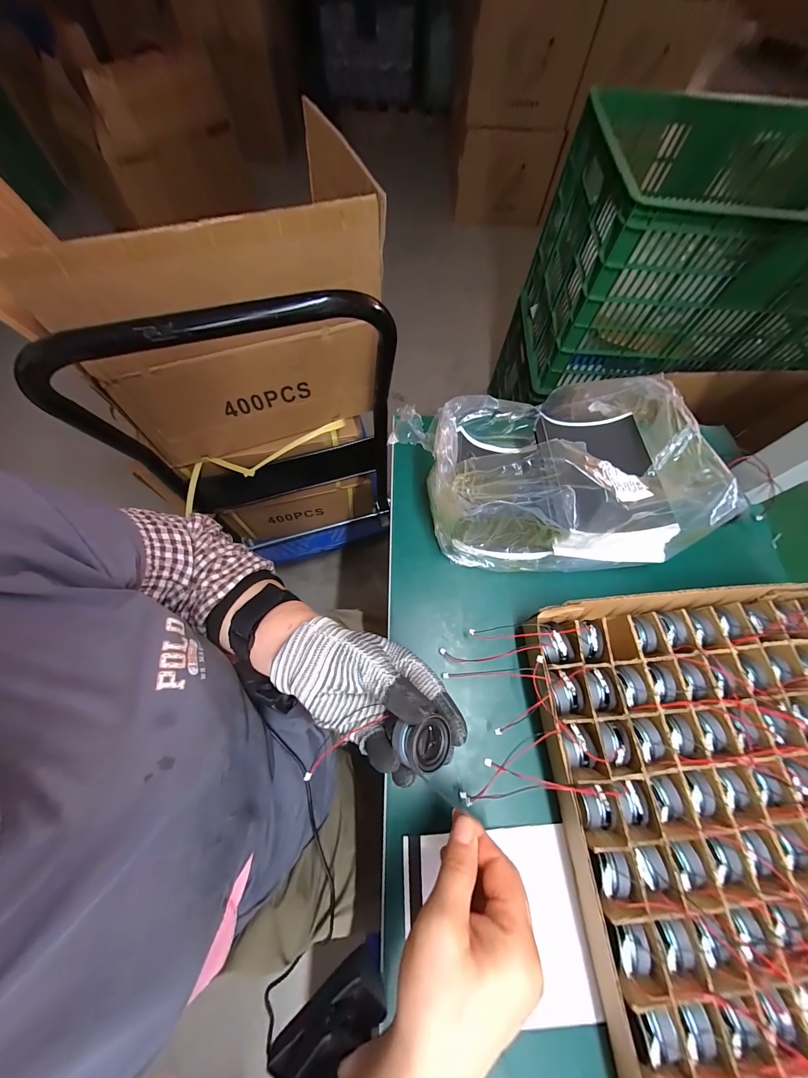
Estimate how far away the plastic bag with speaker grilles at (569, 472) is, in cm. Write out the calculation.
Edges: (431, 516), (737, 481)
Actual span: about 30.9 cm
Span in the image = sqrt((737 - 431)^2 + (516 - 481)^2) = 308 px
Focal length: about 340 px
Depth = focal length * actual span / span in the image = 340 * 30.9 / 308 = 34.1 cm
